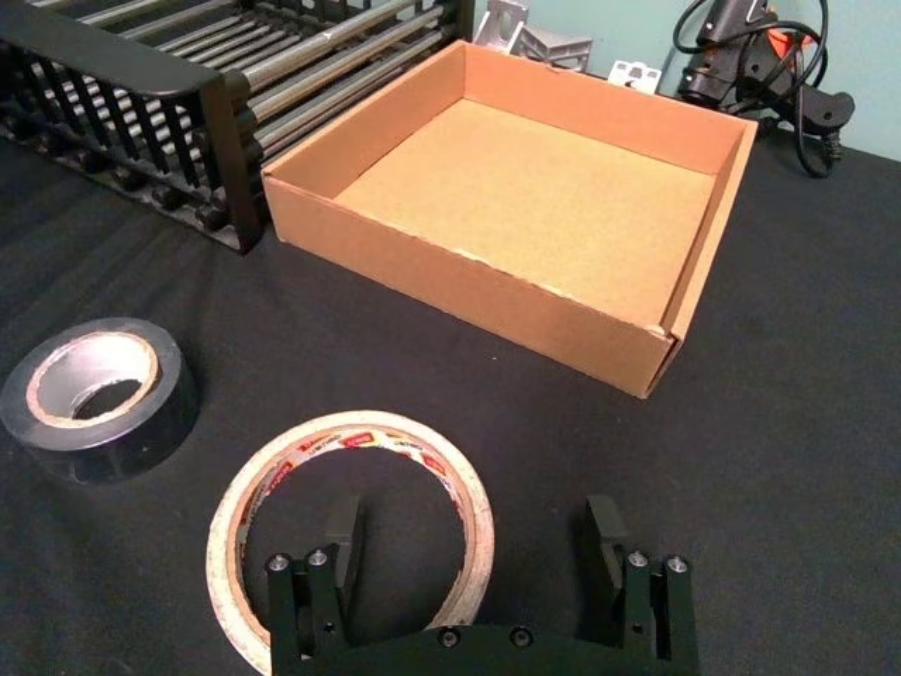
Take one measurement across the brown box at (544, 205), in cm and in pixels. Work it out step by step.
Real size: about 20.2 cm
Endpoints: (324, 127), (711, 265)
Apparent size = sqrt((711 - 324)^2 + (265 - 127)^2) = 411 px
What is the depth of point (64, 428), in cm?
18.4
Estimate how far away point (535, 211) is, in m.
0.314
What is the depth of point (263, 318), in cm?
25.4
